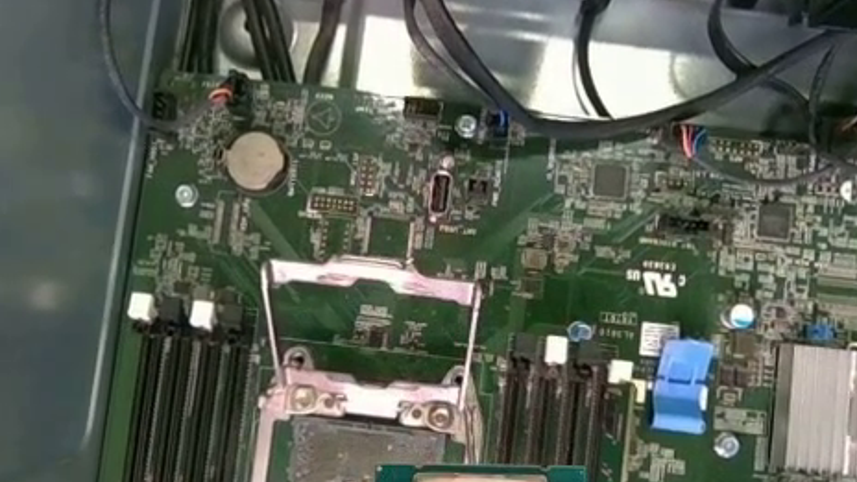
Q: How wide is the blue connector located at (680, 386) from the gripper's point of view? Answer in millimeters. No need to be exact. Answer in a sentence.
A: The real width of the blue connector located at (680, 386) is roughly 17 millimeters.
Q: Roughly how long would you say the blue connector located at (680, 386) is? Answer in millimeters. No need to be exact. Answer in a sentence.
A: The span of the blue connector located at (680, 386) along its longest direction is 30 millimeters.
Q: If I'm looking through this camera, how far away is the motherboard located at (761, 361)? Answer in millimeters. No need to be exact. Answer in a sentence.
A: The camera depth at the motherboard located at (761, 361) is 249 millimeters.
